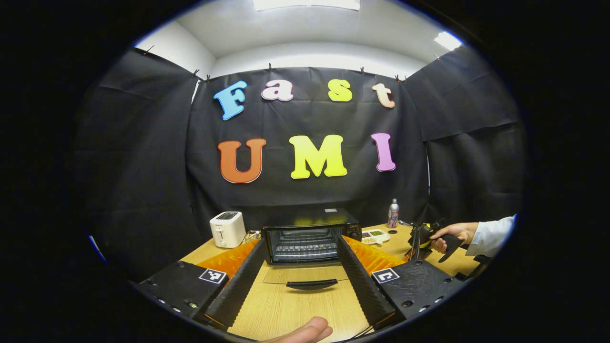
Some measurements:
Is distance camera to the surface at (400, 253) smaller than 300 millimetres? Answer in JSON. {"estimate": false}
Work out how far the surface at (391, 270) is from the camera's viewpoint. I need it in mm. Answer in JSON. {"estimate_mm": 62}
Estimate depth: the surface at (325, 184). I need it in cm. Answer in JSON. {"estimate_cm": 84}
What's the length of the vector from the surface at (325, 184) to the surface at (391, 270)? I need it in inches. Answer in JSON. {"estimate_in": 31}
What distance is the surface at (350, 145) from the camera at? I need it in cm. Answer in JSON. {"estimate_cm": 89}
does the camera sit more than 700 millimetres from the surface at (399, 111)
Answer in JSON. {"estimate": true}
